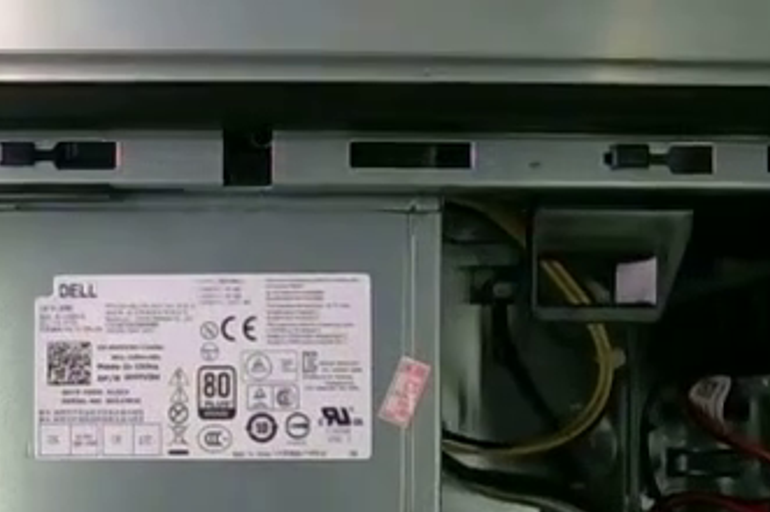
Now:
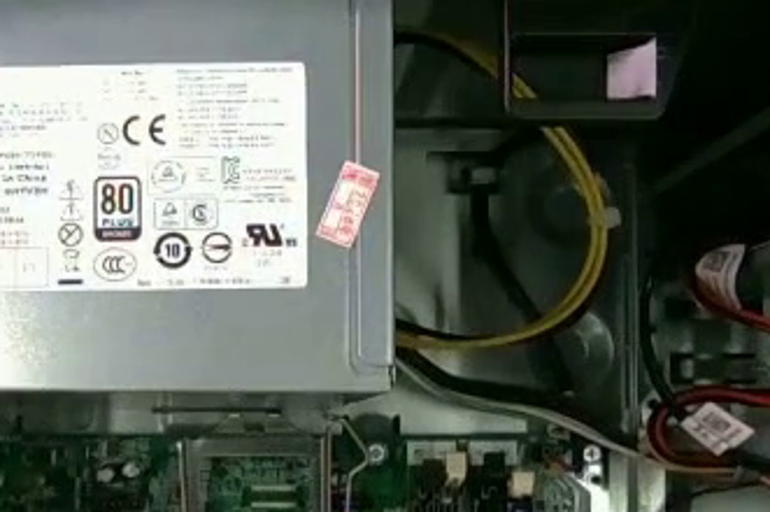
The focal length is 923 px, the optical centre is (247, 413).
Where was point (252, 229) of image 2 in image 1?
[326, 411]
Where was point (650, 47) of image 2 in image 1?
[651, 263]
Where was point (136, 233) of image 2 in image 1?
[231, 413]
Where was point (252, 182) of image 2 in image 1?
[326, 372]
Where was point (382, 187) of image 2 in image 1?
[432, 378]
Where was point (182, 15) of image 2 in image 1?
[270, 234]
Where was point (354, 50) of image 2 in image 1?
[411, 264]
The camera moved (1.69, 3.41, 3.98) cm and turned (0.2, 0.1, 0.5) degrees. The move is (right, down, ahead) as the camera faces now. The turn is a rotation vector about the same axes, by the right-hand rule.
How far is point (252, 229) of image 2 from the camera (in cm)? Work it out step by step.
In image 1: (326, 411)
Lens distortion: small
With the camera's turn undone = (326, 411) rotated by (-0.2, -0.1, -0.5) degrees = (324, 414)
Shift in y = 414 - 229 = 185 px
Pixels from centre = 414 - 413 = 1 px
Depth = (focal length * move down - pixels from centre * move ahead) / shift = (923 * 3.41 - 1 * 3.98) / 185 = (3147.43 - 3.98) / 185 = 3143.45 / 185 = 17.0 cm
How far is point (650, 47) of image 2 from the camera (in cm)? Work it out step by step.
In image 1: (651, 263)
Lens distortion: small
With the camera's turn undone = (651, 263) rotated by (-0.2, -0.1, -0.5) degrees = (648, 263)
Shift in y = 263 - 47 = 216 px
Pixels from centre = 263 - 413 = -150 px
Depth = (focal length * move down - pixels from centre * move ahead) / shift = (923 * 3.41 - (-150) * 3.98) / 216 = (3147.43 - (-597)) / 216 = 3744.43 / 216 = 17.3 cm
